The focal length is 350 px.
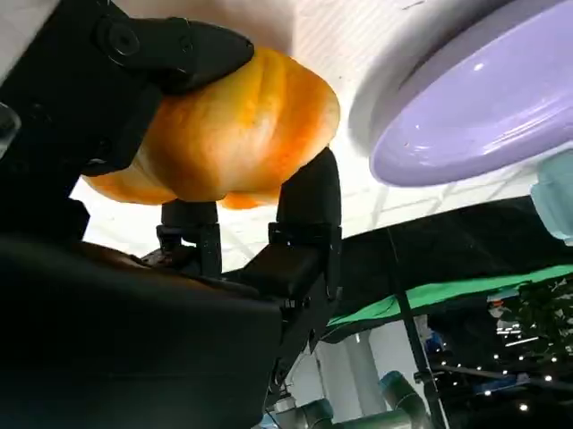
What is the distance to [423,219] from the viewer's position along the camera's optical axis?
0.86 m

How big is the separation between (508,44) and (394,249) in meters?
0.69

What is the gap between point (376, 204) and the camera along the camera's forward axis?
1.303ft

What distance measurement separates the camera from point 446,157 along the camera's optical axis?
291 millimetres

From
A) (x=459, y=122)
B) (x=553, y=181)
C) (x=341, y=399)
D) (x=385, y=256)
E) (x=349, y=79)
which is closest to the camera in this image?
(x=349, y=79)

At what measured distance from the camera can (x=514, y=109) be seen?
254mm

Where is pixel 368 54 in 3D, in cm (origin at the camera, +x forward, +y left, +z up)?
(17.2, -4.0, 8.1)

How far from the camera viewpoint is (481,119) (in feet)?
0.84

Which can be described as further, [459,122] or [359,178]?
[359,178]

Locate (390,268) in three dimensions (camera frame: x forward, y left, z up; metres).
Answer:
(0.828, -0.245, -0.120)

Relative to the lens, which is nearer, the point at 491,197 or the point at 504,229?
the point at 491,197

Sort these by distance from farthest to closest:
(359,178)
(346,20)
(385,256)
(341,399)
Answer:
(341,399) > (385,256) > (359,178) > (346,20)

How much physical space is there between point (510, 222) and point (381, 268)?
33.9cm

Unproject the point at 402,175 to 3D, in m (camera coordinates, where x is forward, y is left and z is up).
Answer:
(0.276, -0.091, 0.033)

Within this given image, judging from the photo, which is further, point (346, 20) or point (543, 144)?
point (543, 144)

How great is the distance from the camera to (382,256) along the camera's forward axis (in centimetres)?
84.2

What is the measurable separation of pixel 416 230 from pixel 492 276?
0.20 m

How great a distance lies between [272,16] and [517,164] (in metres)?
0.36

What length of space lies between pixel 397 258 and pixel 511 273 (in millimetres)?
270

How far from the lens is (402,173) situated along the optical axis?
0.907ft

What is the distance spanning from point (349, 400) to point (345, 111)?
6.029 feet

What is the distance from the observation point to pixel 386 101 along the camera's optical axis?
209mm

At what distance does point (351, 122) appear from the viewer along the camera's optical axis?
0.23 meters
